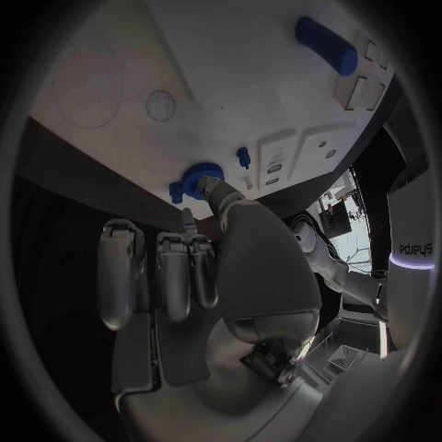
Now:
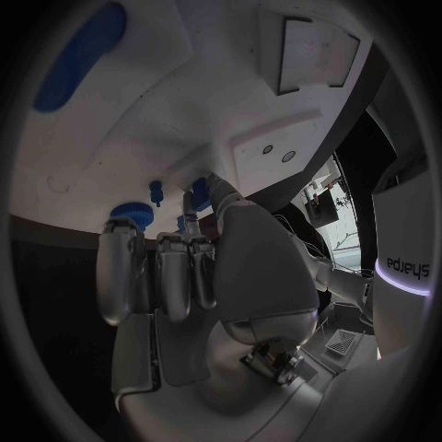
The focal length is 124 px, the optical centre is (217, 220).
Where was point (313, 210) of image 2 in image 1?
[327, 220]
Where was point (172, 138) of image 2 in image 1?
[277, 115]
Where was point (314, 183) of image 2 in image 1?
[329, 193]
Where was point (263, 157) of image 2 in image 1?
[316, 150]
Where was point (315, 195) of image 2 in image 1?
[329, 205]
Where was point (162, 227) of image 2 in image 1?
hidden
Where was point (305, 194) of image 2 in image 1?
[319, 204]
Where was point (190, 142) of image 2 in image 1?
[284, 123]
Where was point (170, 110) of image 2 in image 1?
[287, 96]
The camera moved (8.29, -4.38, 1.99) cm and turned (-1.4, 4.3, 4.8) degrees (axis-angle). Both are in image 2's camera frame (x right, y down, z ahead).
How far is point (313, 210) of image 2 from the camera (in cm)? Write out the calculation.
Match in image 1: (327, 220)
Lens distortion: too large to triangulate
Estimated depth ~ 135.9 cm
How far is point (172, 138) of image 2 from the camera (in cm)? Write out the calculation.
Match in image 1: (277, 115)
Lens distortion: too large to triangulate
Estimated depth ~ 8.5 cm
